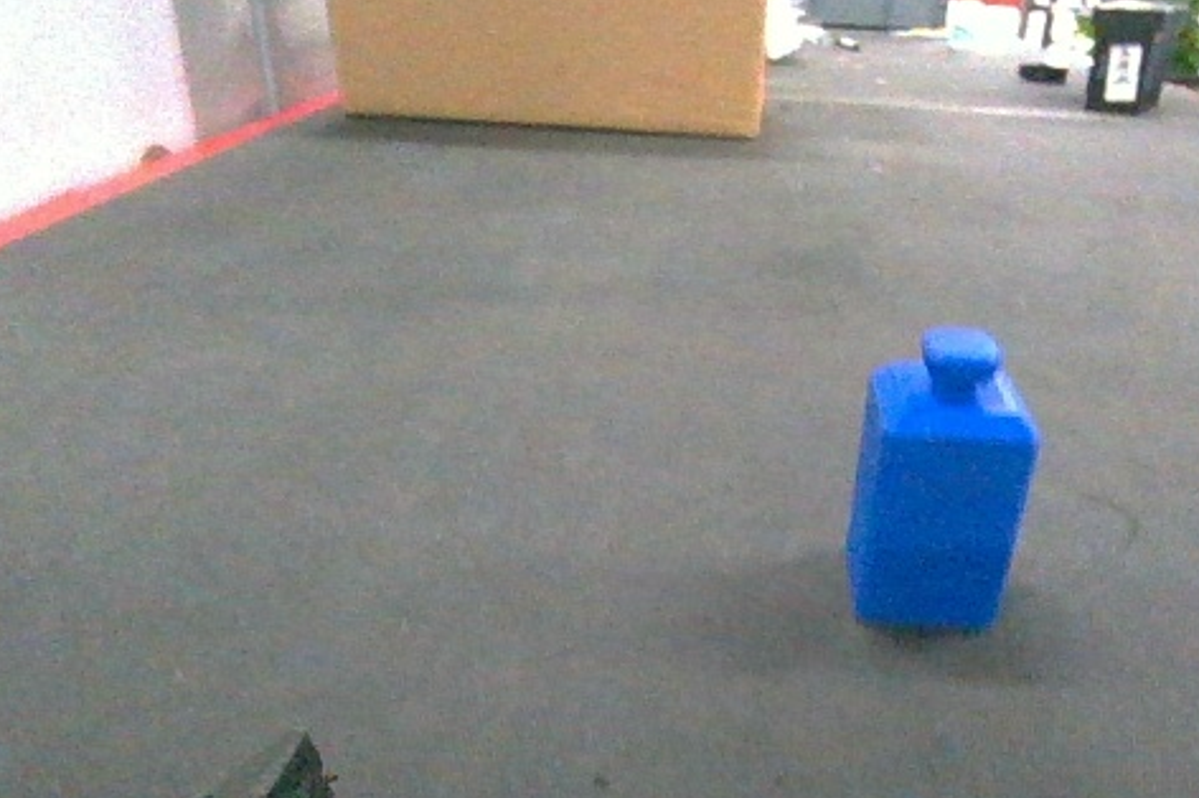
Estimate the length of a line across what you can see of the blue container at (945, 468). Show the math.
True span ≈ 9.4 cm
Edges: (926, 625), (964, 328)
Span in the image = √((964 - 926)² + (625 - 328)²) = 299 px
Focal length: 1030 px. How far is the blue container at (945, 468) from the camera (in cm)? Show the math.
Depth = focal length · true span / span in the image = 1030 · 9.4 / 299 = 32.4 cm
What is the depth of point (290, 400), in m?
0.474
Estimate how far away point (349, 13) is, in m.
1.071
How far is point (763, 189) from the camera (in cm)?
89.9
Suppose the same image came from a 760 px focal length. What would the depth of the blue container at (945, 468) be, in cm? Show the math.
Depth = focal length · true span / span in the image = 760 · 9.4 / 299 = 23.9 cm
